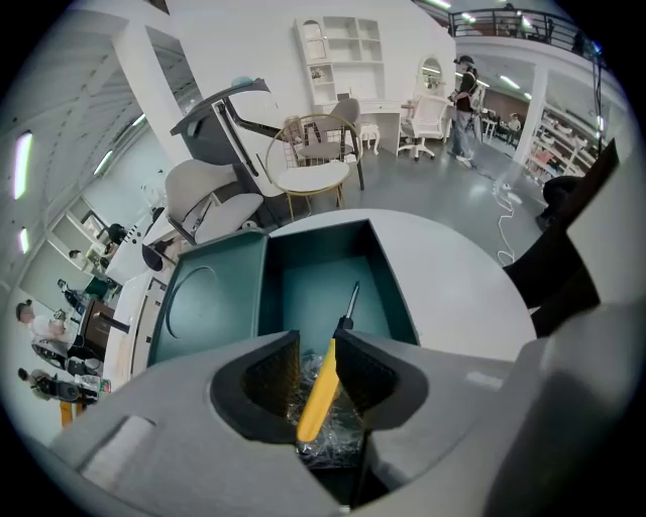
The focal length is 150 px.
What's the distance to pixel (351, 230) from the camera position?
Depth: 170 mm.
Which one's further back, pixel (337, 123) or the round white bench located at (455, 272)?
Looks like pixel (337, 123).
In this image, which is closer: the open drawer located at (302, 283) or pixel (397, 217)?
I'd say the open drawer located at (302, 283).
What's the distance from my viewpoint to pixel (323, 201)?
That's 1429 mm.
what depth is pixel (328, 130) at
Roughly 1179 mm from the viewpoint.
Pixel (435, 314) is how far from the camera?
Its depth is about 141 mm.
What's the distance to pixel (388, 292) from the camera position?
136 mm.
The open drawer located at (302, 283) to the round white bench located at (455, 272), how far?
Close to 203 mm.
